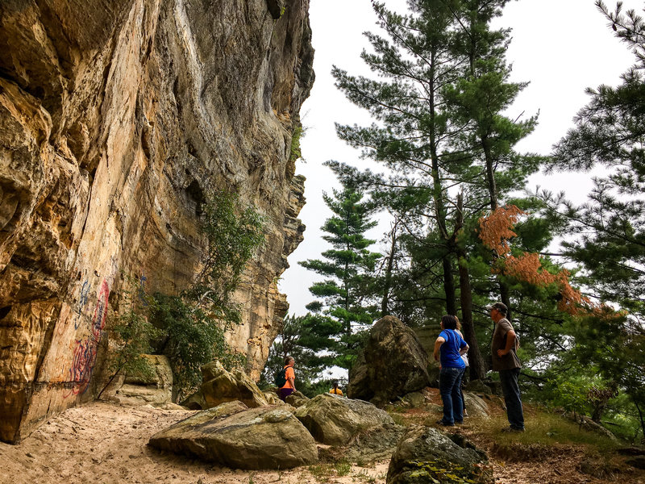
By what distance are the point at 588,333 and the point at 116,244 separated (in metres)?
7.41

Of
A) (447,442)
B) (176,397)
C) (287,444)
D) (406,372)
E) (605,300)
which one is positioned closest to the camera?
(447,442)

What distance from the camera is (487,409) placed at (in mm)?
9227

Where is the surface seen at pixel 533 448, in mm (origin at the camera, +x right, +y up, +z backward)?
(2364, -2310, -4719)

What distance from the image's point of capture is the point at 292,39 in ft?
59.1

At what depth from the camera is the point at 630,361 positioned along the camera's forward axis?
15.1 feet

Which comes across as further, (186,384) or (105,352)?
(186,384)

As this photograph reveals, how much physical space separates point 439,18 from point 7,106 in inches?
609

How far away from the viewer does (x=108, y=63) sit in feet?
15.1

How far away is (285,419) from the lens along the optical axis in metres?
5.34

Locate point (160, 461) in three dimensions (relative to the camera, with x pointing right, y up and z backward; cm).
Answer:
(-187, -254, -487)

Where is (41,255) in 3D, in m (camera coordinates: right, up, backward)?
(-2.67, -0.13, -4.00)

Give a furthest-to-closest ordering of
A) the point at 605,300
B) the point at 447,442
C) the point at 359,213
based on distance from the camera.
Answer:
the point at 359,213, the point at 605,300, the point at 447,442

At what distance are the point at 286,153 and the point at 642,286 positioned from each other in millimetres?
14887

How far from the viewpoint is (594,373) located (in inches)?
247

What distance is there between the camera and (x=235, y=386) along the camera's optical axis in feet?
25.5

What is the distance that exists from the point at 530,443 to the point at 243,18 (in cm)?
1295

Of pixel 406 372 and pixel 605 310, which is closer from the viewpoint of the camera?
pixel 605 310

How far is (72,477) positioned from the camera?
4156 mm

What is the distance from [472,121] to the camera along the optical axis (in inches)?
547

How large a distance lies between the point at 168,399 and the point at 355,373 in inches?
236

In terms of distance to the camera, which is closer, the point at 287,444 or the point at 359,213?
the point at 287,444

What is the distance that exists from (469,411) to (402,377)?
3089 millimetres
